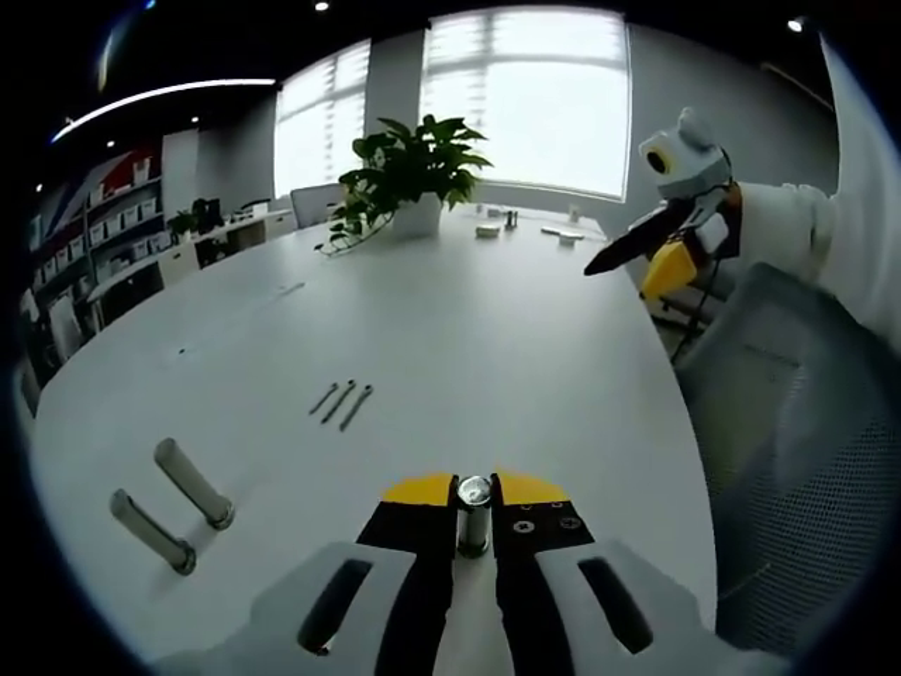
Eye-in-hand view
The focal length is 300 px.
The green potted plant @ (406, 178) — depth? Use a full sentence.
The green potted plant @ (406, 178) lies at roughly 69.2 cm from the camera.
